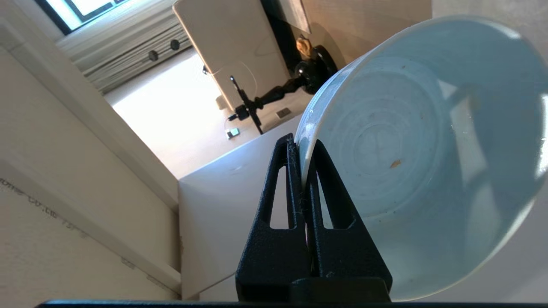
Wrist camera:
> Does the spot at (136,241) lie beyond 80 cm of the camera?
nope
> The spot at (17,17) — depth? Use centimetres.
about 45.8 cm
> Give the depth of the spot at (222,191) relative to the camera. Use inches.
about 25.8 in
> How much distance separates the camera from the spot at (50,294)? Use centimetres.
about 31.6 cm
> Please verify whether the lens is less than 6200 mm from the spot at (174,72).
yep
